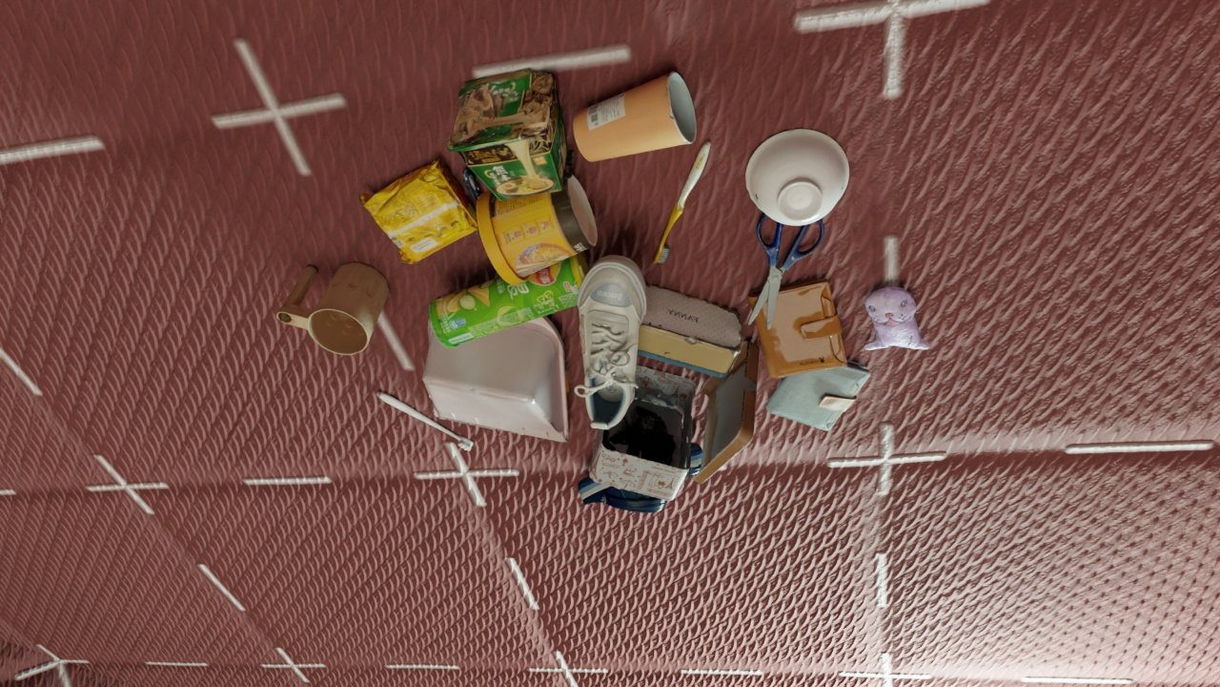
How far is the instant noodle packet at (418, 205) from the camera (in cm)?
111.1
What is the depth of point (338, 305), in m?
1.158
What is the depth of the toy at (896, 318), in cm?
113.7
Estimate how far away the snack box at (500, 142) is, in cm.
98.9
